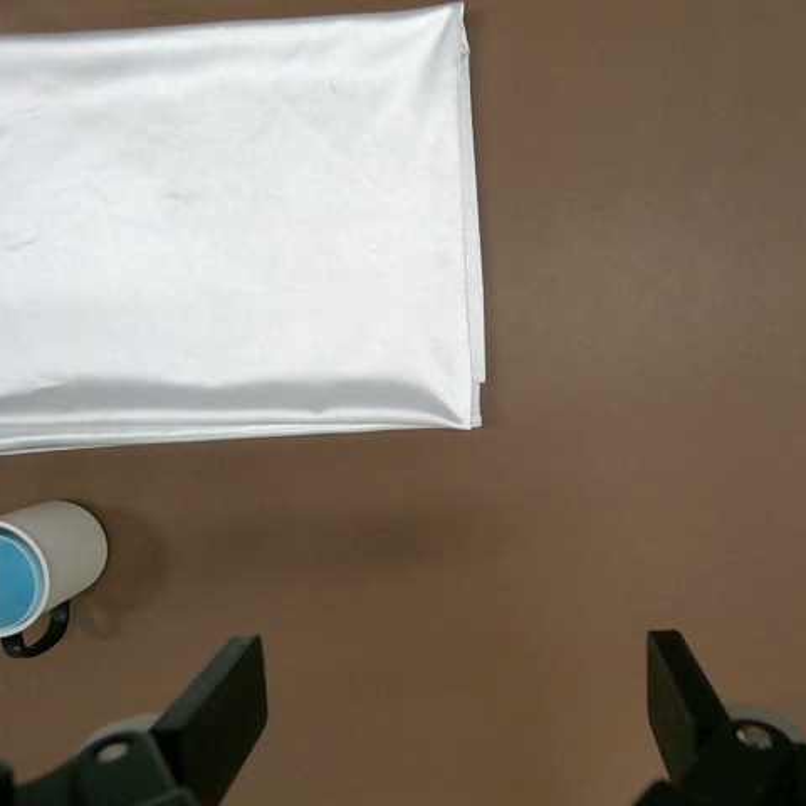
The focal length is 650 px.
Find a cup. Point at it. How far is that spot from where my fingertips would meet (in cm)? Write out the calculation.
Where the fingertips would meet: pixel (458, 642), depth ≈ 16.4 cm
Cup: pixel (29, 558), depth ≈ 49.6 cm
Forward = object depth - fingertip depth = 49.6 - 16.4 = 33.2 cm
Right of the fingertips ≈ -35.3 cm
Down from the fingertips ≈ 5.8 cm
Total distance = √(forward² + right² + down²) = √(33.2² + (-35.3)² + 5.8²) = 48.8 cm
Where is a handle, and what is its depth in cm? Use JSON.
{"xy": [14, 645], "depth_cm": 52.8}
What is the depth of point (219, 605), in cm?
58.3
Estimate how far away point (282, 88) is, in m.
0.549
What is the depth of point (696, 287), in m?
0.552
